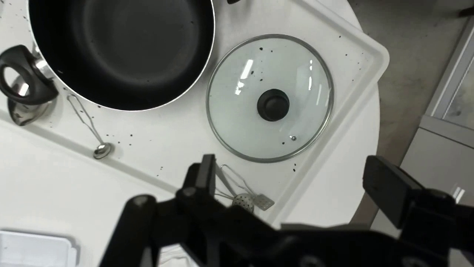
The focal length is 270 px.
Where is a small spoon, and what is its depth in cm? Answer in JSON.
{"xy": [104, 148], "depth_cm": 52.6}
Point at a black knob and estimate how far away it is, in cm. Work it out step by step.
Location: (274, 101)
Opposite edges: (258, 112), (287, 98)
Size in pixels = sqrt((287 - 258)^2 + (112 - 98)^2) = 32 px
Actual size: about 5.8 cm
Depth = focal length * actual size / size in pixels = 270 * 5.8 / 32 = 48.9 cm
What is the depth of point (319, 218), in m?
0.624
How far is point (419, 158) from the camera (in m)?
1.364
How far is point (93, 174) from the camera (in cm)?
54.9
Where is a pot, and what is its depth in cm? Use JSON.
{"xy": [126, 48], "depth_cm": 47.9}
